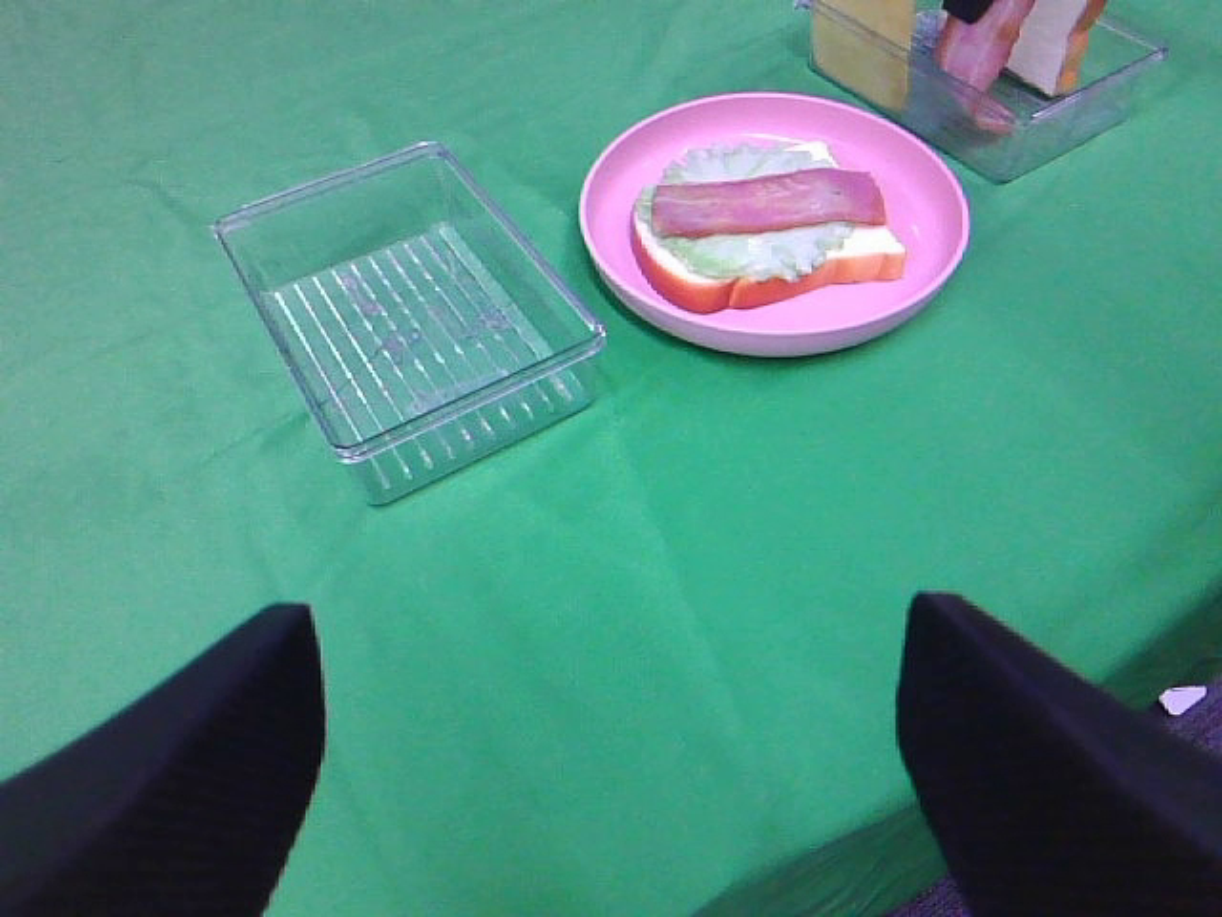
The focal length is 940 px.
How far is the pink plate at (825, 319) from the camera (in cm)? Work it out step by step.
True span ≈ 20.7 cm
Opposite edges: (581, 224), (969, 224)
Span in pixels = 969 − 581 = 388 px
Distance = focal length × true span ÷ span in pixels = 940 × 20.7 ÷ 388 = 50.1 cm
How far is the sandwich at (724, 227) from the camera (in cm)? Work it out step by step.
True span ≈ 14.0 cm
Opposite edges: (632, 246), (881, 197)
Span in pixels = √((881 − 632)² + (246 − 197)²) = 254 px
Distance = focal length × true span ÷ span in pixels = 940 × 14.0 ÷ 254 = 51.8 cm
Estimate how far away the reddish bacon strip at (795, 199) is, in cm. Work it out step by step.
True span ≈ 12.6 cm
Opposite edges: (652, 210), (881, 194)
Span in pixels = √((881 − 652)² + (210 − 194)²) = 230 px
Distance = focal length × true span ÷ span in pixels = 940 × 12.6 ÷ 230 = 51.5 cm
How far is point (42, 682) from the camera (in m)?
0.385
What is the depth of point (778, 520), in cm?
42.4
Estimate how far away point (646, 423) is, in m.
0.463
